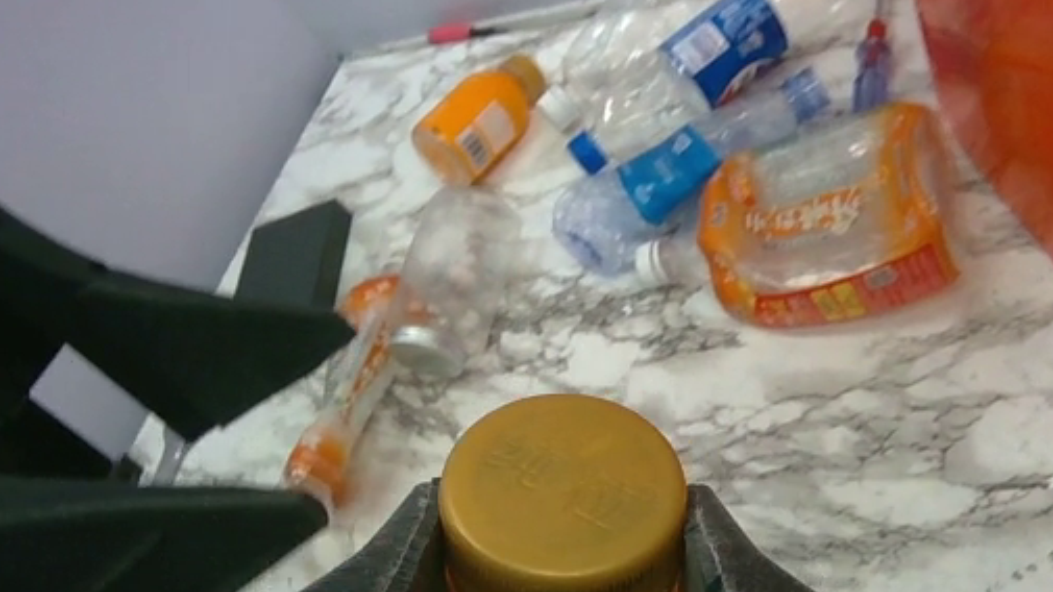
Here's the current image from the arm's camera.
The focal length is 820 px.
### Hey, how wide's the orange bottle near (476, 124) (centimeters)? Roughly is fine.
6 centimeters

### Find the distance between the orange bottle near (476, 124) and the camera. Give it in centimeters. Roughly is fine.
65 centimeters

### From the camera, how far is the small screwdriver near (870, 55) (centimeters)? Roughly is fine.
55 centimeters

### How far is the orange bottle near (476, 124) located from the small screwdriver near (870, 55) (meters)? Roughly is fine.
0.30 meters

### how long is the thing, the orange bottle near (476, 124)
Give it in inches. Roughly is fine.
5 inches

